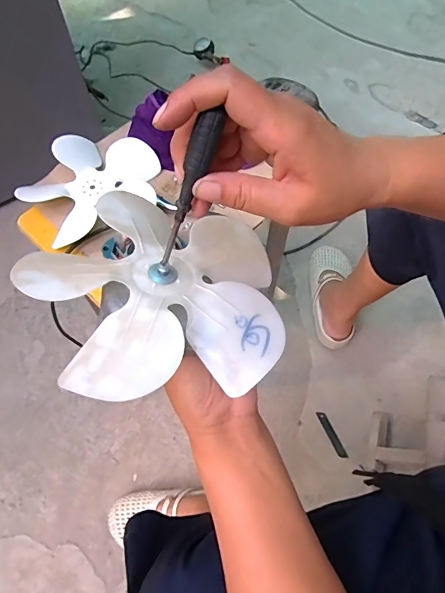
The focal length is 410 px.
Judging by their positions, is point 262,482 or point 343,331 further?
point 343,331

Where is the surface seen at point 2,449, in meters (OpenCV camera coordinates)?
(-0.448, 0.311, 0.832)

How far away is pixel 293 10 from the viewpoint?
4.753 feet

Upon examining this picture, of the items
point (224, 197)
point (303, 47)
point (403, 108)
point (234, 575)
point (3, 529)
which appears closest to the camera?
point (224, 197)

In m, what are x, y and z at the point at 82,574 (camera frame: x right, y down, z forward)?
(-0.250, 0.496, 0.730)

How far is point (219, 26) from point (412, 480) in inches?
59.69

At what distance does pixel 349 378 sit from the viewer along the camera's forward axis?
887 mm

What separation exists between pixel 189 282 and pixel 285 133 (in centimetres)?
11.7

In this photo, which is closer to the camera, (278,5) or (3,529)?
(3,529)

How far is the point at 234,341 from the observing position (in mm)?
273

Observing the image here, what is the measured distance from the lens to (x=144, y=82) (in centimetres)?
130.2

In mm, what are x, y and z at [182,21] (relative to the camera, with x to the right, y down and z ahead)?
(-144, -983, 1459)

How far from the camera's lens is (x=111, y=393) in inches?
8.87

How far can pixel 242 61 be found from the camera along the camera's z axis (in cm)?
139.0

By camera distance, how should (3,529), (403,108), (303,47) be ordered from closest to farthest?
1. (3,529)
2. (403,108)
3. (303,47)

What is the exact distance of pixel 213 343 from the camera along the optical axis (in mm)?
272

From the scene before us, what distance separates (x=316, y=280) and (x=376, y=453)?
15.15 inches

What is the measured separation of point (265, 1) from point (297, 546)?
1.711m

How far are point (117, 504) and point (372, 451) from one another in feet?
1.640

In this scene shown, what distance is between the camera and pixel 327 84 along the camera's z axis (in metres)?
1.313

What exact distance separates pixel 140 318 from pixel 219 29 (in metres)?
1.489

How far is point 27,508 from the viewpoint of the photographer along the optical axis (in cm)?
78.3

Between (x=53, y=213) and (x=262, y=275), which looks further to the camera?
(x=53, y=213)
